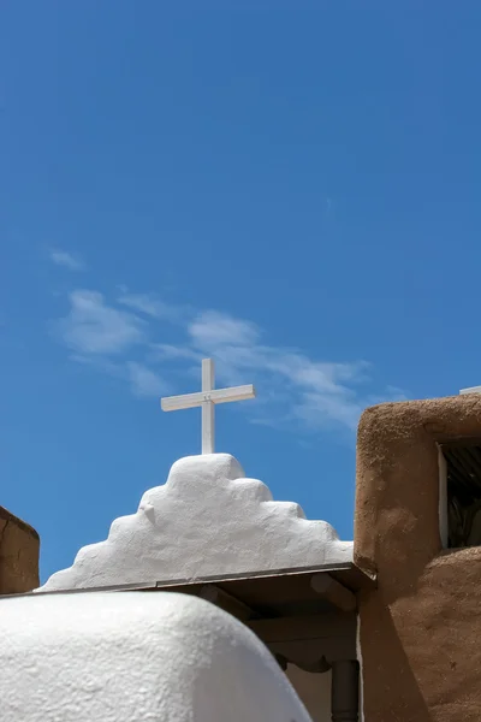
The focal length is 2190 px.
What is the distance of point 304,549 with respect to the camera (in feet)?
55.6

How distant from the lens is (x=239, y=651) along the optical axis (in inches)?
152

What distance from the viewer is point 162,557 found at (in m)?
17.6

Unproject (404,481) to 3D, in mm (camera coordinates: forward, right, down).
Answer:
(15535, 1165, 858)

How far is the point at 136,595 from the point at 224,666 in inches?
11.1

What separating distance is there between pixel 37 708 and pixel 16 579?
14.9 metres

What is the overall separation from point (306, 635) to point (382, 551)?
84 cm

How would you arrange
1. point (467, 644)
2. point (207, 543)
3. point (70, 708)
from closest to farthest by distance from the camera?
point (70, 708) < point (467, 644) < point (207, 543)

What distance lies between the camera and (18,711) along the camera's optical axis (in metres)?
3.62

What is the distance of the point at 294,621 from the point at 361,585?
2.43 ft

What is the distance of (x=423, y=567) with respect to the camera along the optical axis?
49.6 ft

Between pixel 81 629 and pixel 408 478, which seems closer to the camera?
pixel 81 629

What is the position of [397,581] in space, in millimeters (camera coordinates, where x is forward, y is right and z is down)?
(15191, 1089, 1532)

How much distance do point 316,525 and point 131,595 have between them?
13.1m

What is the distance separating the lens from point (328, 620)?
1560cm

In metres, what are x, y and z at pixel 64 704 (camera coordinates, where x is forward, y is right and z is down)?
(3.58, -0.29, 0.56)

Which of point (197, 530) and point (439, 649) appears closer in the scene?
point (439, 649)

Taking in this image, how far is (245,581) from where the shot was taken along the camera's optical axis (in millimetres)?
14778

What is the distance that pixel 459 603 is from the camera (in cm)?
1468

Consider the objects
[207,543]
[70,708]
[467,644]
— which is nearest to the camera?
[70,708]

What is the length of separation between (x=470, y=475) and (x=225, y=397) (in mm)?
2731

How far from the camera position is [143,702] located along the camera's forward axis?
352 cm

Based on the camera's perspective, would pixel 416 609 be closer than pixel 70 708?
No
